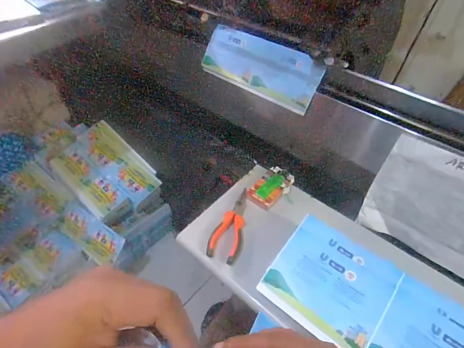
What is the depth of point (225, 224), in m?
0.507
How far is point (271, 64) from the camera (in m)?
0.648
